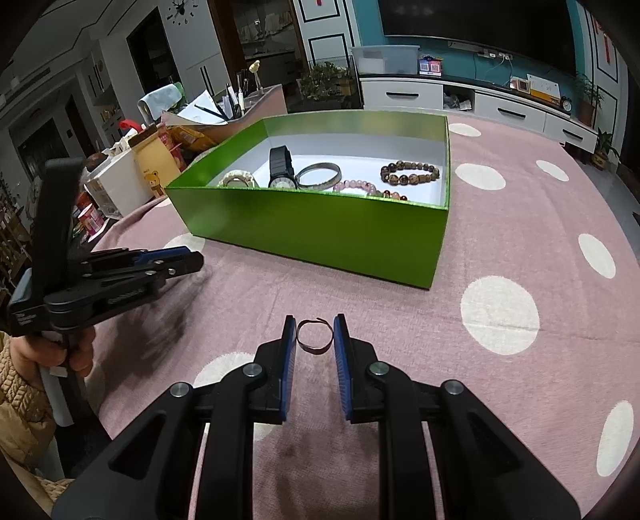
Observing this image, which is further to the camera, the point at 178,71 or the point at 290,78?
the point at 290,78

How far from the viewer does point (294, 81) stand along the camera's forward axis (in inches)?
122.88

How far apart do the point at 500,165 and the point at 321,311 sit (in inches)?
13.21

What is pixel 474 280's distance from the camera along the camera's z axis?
166mm

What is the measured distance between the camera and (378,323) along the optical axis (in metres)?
0.163

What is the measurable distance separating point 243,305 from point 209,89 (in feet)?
10.025

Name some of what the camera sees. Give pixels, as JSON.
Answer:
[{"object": "thin open ring", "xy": [315, 334]}]

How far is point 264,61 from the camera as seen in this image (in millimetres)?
2440

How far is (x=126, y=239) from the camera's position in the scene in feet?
1.073

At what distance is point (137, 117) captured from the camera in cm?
242.9

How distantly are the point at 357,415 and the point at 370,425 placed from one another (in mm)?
76

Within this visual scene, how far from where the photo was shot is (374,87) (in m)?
1.422

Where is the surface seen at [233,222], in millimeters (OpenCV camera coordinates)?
(-76, -34, 216)

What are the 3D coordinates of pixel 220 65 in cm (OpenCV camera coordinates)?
(-103.4, -209.0, 188.4)

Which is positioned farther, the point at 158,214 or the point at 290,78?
the point at 290,78

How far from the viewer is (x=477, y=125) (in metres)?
0.387

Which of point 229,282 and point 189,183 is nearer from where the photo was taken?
point 229,282

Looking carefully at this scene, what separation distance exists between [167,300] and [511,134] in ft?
2.137
